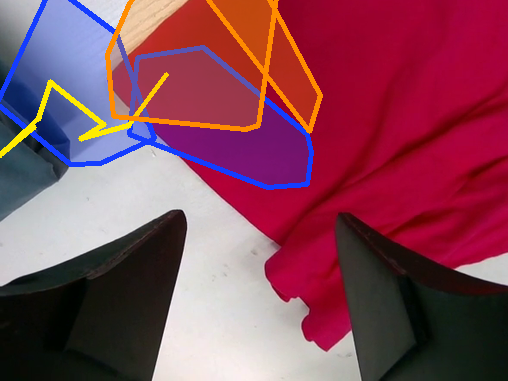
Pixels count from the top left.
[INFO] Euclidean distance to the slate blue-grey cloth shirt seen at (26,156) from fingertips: 12.5 centimeters
